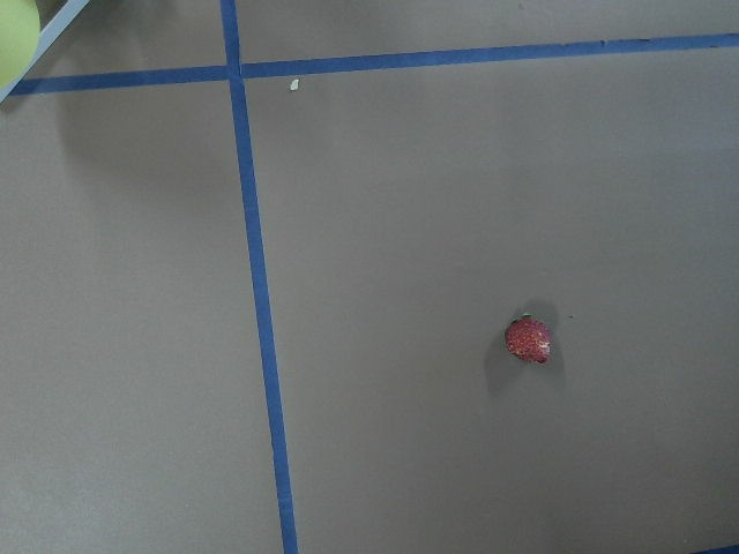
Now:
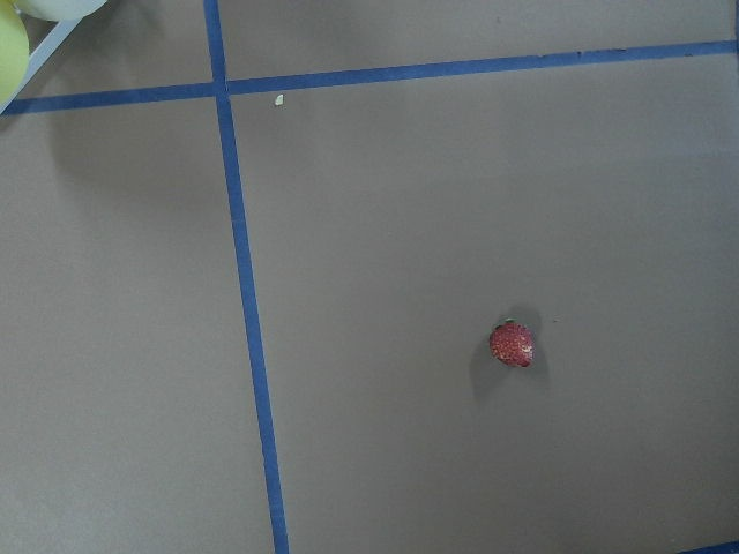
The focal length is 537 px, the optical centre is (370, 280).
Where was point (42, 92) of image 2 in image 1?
[50, 72]
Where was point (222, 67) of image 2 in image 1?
[236, 50]
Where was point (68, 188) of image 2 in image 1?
[77, 172]
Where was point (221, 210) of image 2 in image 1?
[233, 197]
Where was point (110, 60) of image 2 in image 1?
[121, 40]
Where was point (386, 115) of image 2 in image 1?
[403, 103]
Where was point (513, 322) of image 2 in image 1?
[530, 317]
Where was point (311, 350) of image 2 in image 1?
[323, 342]
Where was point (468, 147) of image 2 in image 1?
[487, 137]
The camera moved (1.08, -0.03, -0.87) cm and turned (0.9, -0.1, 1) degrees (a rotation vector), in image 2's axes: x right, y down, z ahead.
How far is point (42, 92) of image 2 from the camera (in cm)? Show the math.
In image 1: (50, 72)
Lens distortion: small
With the camera's turn undone = (50, 72) rotated by (-0.9, 0.1, -1) degrees = (50, 87)
Shift in x = 50 − 42 = 8 px, too small to triangulate
Estimated depth ≈ 36.0 cm
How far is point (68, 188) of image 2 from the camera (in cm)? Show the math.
In image 1: (77, 172)
Lens distortion: small
With the camera's turn undone = (77, 172) rotated by (-0.9, 0.1, -1) degrees = (77, 186)
Shift in x = 77 − 68 = 9 px, too small to triangulate
Estimated depth ≈ 36.4 cm
